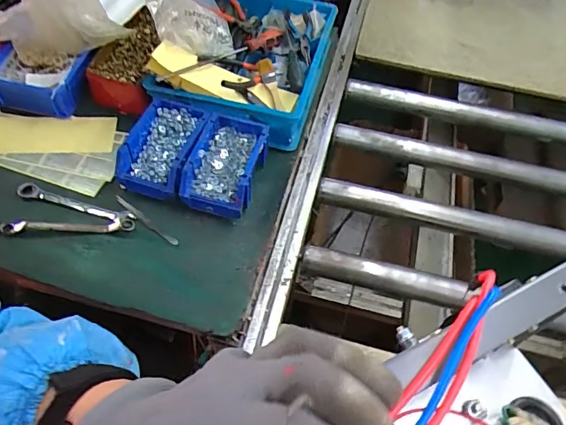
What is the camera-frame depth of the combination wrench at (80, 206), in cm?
70.9
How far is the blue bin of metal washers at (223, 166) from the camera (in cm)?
72.7
